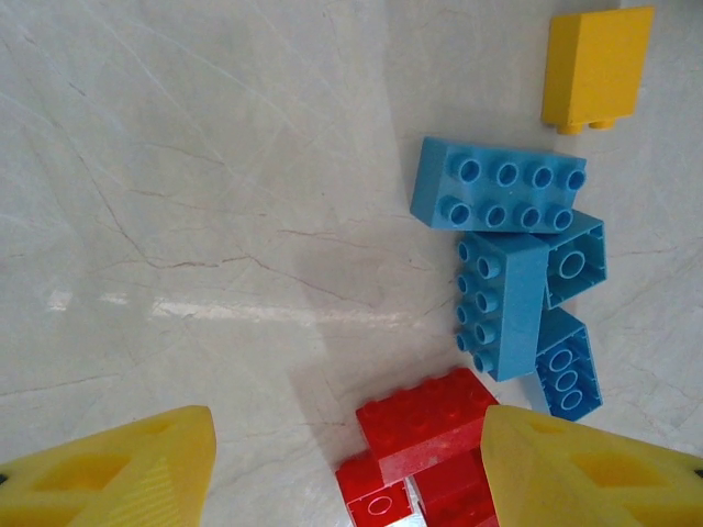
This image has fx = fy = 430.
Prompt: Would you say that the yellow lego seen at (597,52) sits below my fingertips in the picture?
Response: no

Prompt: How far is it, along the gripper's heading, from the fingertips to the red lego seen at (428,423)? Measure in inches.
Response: 3 inches

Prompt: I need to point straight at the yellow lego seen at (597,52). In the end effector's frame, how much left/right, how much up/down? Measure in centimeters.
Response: 9 centimeters right, 7 centimeters up

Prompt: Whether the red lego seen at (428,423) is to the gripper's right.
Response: yes

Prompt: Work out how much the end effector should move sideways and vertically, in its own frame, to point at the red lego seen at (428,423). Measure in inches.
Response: 1 inch right, 3 inches down

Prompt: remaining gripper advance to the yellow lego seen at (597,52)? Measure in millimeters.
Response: 105 millimeters

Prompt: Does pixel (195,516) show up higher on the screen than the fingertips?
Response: no

